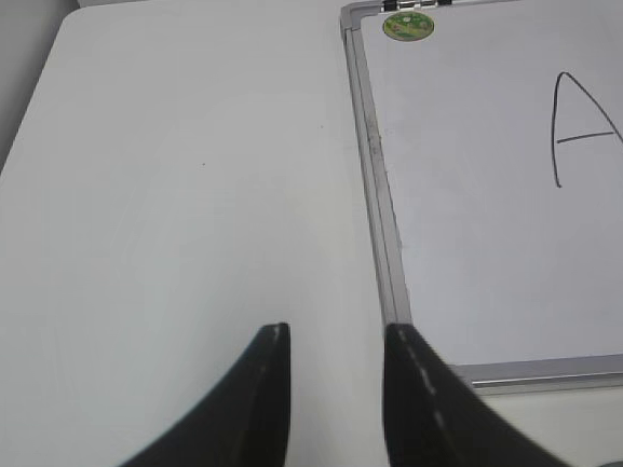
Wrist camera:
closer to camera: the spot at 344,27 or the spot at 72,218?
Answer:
The spot at 72,218
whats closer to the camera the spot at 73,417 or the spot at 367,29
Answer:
The spot at 73,417
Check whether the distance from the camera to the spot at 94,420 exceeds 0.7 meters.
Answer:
No
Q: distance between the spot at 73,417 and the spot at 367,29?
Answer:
About 0.46 meters
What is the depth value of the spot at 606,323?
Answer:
About 0.35 meters
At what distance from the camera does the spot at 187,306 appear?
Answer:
About 0.39 meters
